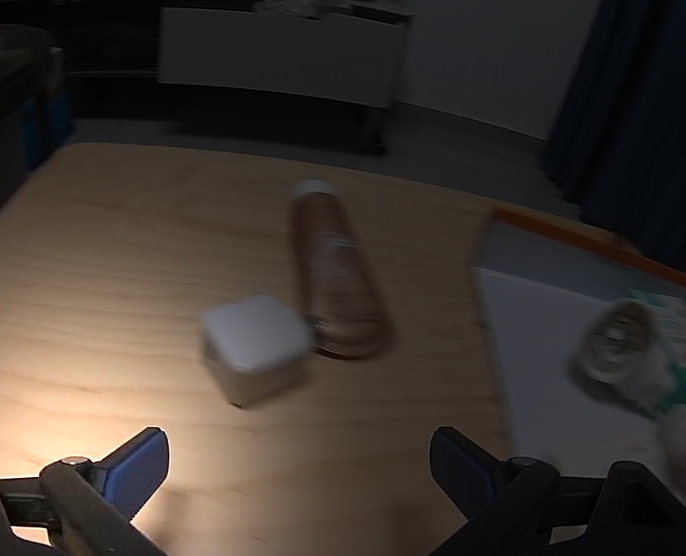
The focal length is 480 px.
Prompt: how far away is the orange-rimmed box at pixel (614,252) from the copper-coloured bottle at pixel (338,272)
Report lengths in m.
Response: 0.214 m.

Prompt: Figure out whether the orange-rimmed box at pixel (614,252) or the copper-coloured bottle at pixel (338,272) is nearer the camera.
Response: The copper-coloured bottle.

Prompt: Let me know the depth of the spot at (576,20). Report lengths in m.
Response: 1.422 m.

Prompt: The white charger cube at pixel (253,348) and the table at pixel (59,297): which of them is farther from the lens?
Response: The table.

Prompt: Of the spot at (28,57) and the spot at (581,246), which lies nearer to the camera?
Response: The spot at (581,246).

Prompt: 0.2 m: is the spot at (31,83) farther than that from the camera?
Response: Yes.

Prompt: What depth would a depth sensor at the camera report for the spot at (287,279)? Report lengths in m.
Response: 0.277 m.

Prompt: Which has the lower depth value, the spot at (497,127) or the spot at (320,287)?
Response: The spot at (320,287).

